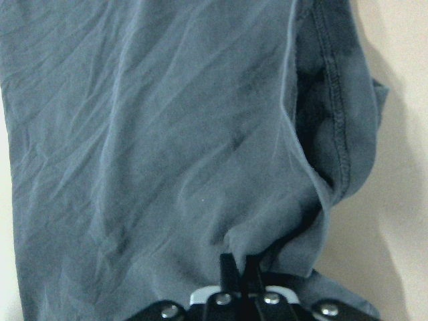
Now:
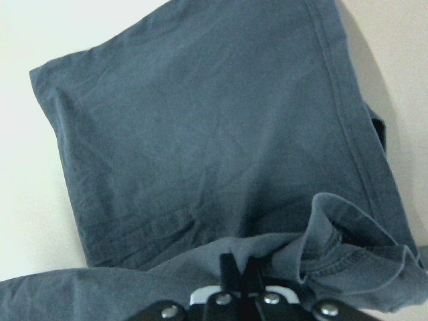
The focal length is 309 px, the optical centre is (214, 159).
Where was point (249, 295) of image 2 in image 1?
on the gripper
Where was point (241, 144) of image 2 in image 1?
out of view
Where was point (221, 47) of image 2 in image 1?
out of view
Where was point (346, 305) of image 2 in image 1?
on the gripper
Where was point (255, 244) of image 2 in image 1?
moved
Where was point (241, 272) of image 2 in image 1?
on the gripper
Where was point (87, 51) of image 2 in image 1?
out of view
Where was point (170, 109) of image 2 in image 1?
out of view
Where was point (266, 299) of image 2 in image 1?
on the gripper
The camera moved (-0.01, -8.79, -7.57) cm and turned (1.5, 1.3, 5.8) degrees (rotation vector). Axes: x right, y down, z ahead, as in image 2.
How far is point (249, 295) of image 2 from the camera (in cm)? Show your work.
Match in image 1: it moves with the camera, so can't triangulate
Estimated depth ≈ 11.5 cm
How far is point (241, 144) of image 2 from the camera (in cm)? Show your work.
Match in image 1: out of view, so can't triangulate
Estimated depth ≈ 26.4 cm
